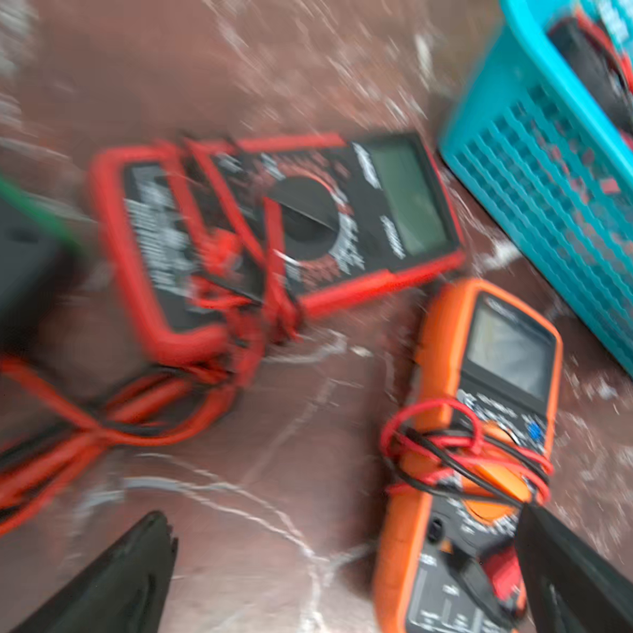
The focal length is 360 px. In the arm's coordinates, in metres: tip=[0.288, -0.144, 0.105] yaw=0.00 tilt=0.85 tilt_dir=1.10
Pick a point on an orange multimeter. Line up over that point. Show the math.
Orange multimeter: at (470, 452)
Going straight down, the gripper lands at: (258, 479)
Offset right in the image ≈ 0.088 m
Offset up in the image ≈ 0.011 m
Image right, in the arm's axes = (cos(yaw), sin(yaw)) = (cos(0.00), sin(0.00)) = (1.000, 0.000)
Image up, in the arm's axes = (-sin(yaw), cos(yaw)) = (0.000, 1.000)
Move = offset right * image right + offset up * image up = 0.088 * (1.000, 0.000) + 0.011 * (0.000, 1.000) = (0.088, 0.011) m
Target = tip + move = (0.288, -0.144) + (0.088, 0.011) = (0.376, -0.133) m
Distance to move = sqrt(0.088^2 + 0.011^2) = 0.089 m
Lined up already (within 0.02 m)? 0.089 >= 0.02, so no
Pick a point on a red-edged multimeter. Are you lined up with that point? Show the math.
Red-edged multimeter: at (370, 222)
Going straight down, the gripper lands at: (258, 479)
Offset right in the image ≈ 0.044 m
Offset up in the image ≈ 0.123 m
Image right, in the arm's axes = (cos(yaw), sin(yaw)) = (cos(0.00), sin(0.00)) = (1.000, 0.000)
Image up, in the arm's axes = (-sin(yaw), cos(yaw)) = (0.000, 1.000)
Move = offset right * image right + offset up * image up = 0.044 * (1.000, 0.000) + 0.123 * (0.000, 1.000) = (0.044, 0.123) m
Target = tip + move = (0.288, -0.144) + (0.044, 0.123) = (0.332, -0.021) m
Distance to move = sqrt(0.044^2 + 0.123^2) = 0.131 m
Lined up (within 0.02 m)? 0.131 >= 0.02, so no
